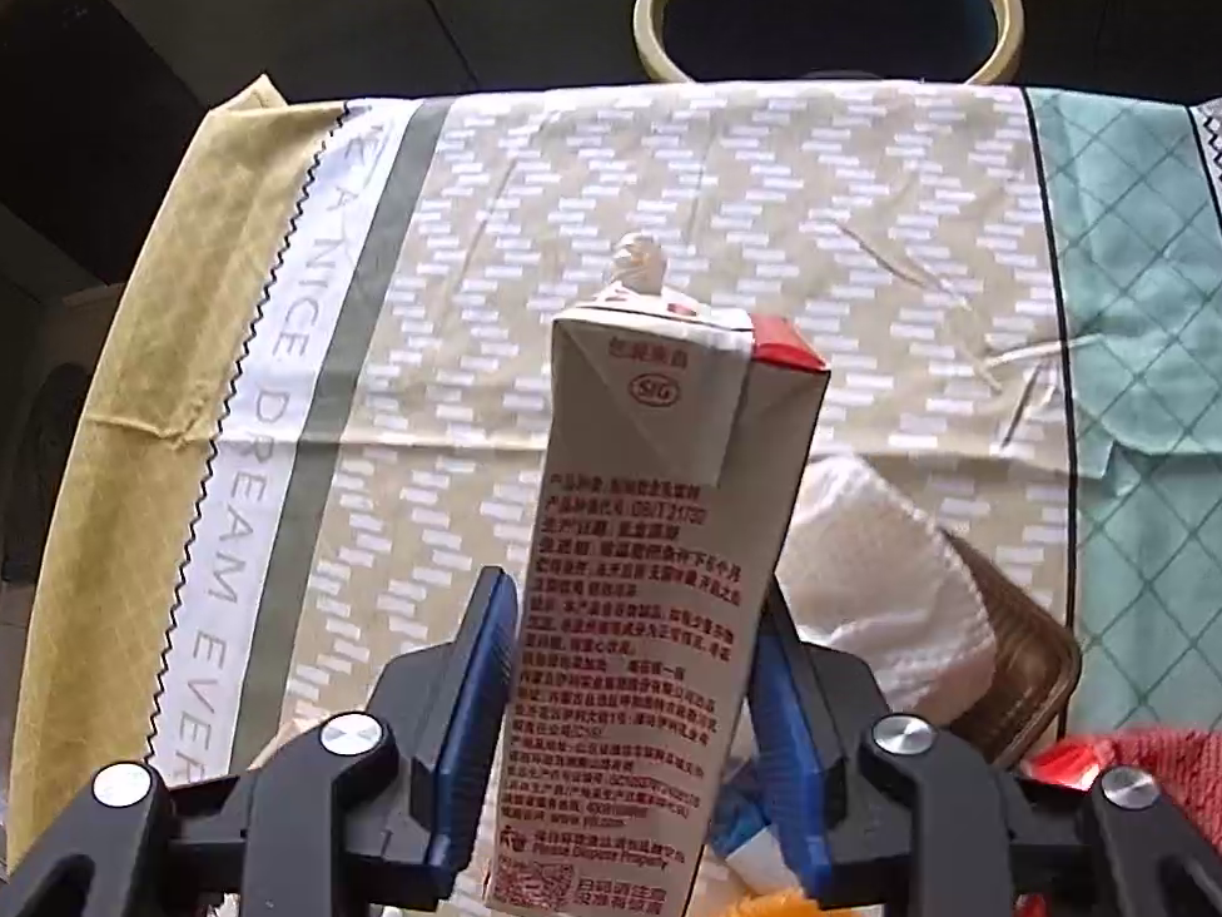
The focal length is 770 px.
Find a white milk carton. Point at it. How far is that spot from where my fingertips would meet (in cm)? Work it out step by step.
Where the fingertips would meet: at (622, 603), depth ≈ 13.1 cm
White milk carton: at (657, 623), depth ≈ 10.2 cm
Forward = object depth - fingertip depth = 10.2 - 13.1 = -2.9 cm
Right of the fingertips ≈ 0.5 cm
Down from the fingertips ≈ -0.5 cm
Distance = √(forward² + right² + down²) = √((-2.9)² + 0.5² + (-0.5)²) = 3.0 cm
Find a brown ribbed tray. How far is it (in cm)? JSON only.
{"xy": [1021, 673], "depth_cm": 18.5}
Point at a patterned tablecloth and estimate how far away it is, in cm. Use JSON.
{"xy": [507, 282], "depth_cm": 30.7}
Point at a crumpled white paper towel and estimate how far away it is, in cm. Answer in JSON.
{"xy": [883, 598], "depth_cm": 18.1}
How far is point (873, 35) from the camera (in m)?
0.505
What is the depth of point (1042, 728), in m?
0.173
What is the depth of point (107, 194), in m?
1.104
